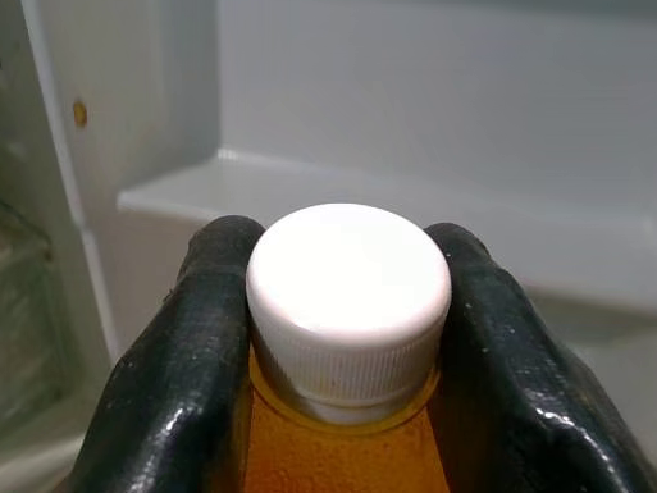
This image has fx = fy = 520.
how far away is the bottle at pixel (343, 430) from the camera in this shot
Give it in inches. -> approximately 3.0 in
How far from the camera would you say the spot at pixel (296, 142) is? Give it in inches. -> approximately 12.2 in
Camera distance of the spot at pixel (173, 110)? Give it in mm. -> approximately 307 mm
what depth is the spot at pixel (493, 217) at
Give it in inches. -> approximately 11.0 in
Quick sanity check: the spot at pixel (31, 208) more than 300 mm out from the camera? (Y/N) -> Y
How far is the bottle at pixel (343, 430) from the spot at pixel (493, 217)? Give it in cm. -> approximately 22.4 cm
